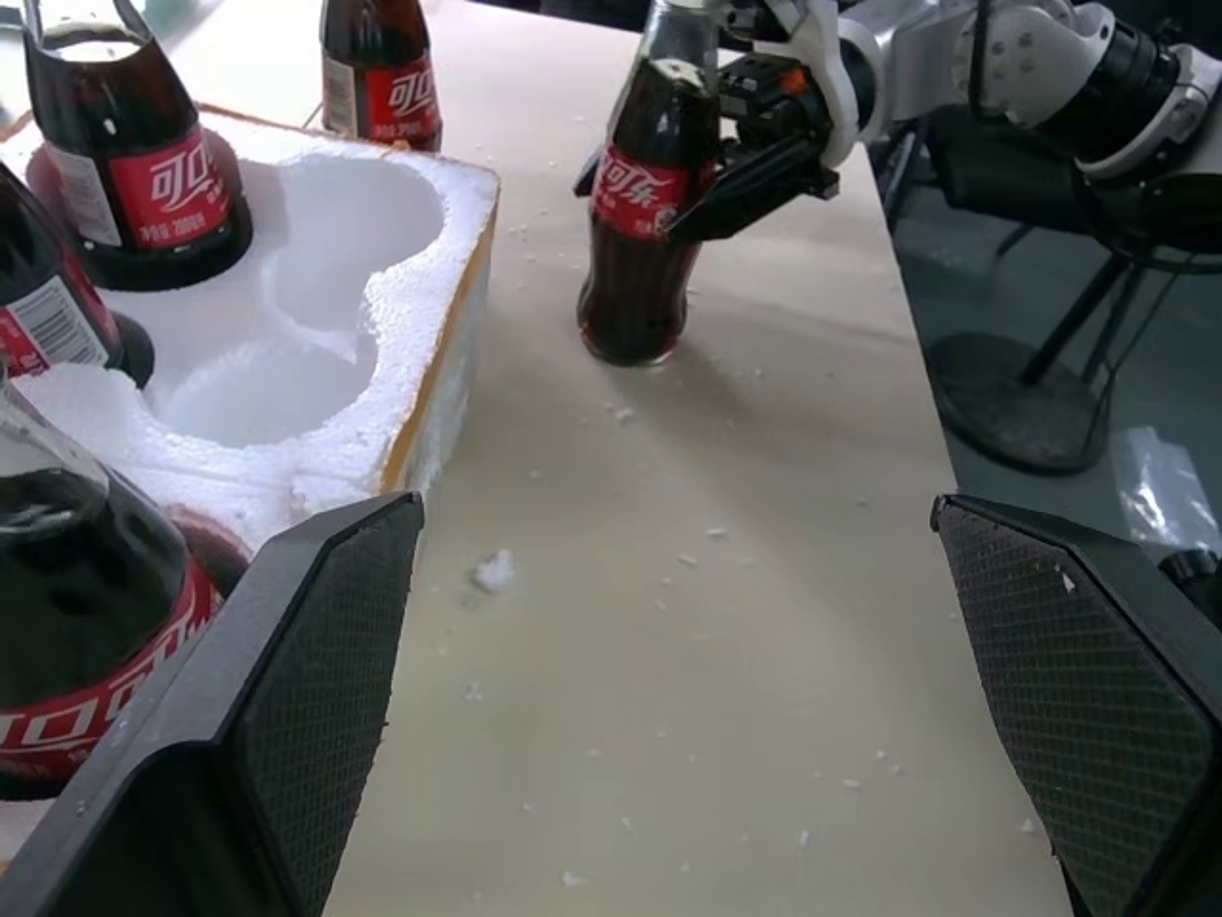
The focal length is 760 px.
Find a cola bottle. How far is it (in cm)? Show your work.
Pixel: (655, 167)
Opposite edges: (598, 171), (701, 190)
Apparent size = sqrt((701 - 598)**2 + (190 - 171)**2) = 105 px
True size ~ 4.4 cm
Depth = focal length * true size / apparent size = 760 * 4.4 / 105 = 31.8 cm
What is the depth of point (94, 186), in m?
0.233
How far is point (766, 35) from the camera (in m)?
0.320
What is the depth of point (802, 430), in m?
0.361
